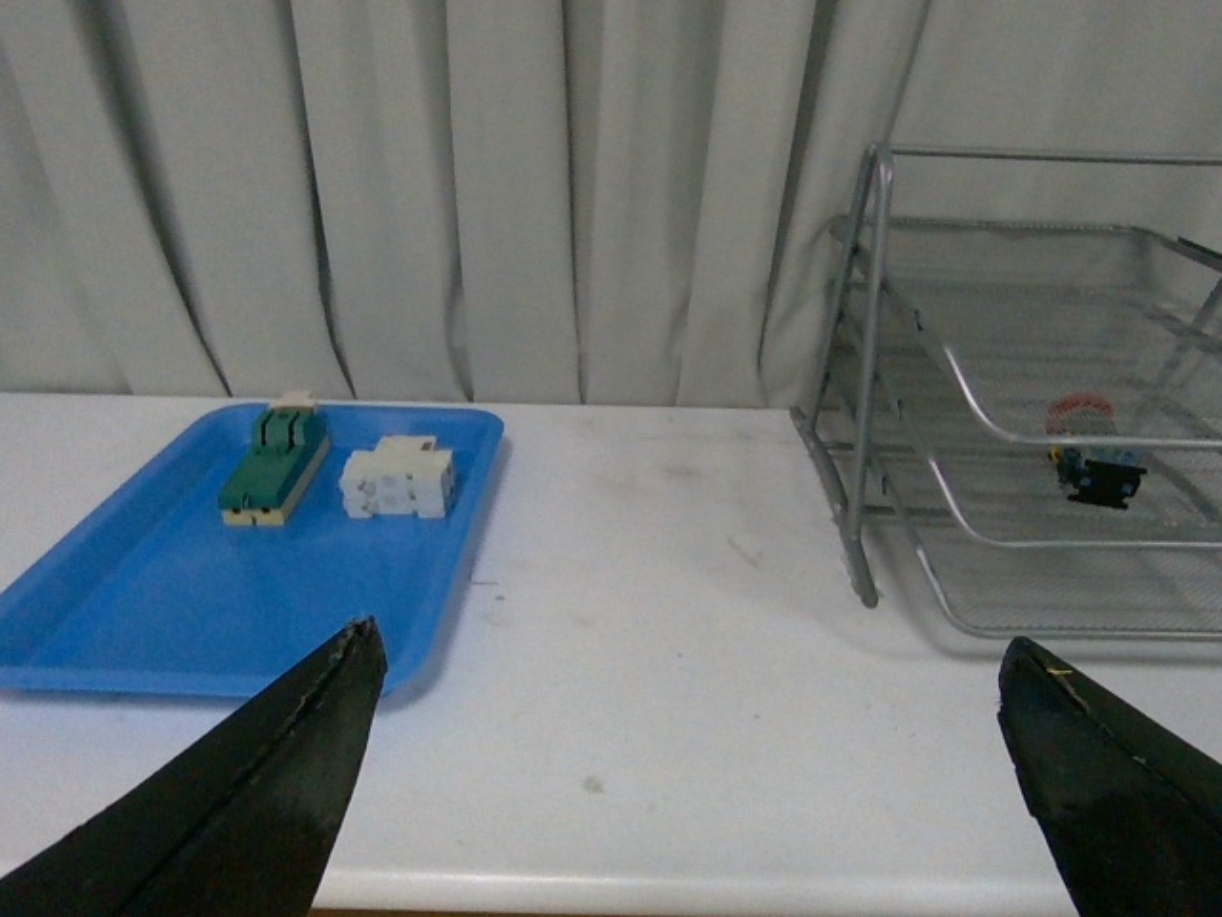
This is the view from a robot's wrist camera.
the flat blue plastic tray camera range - 495mm.
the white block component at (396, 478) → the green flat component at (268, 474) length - 104mm.
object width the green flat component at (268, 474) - 54mm.
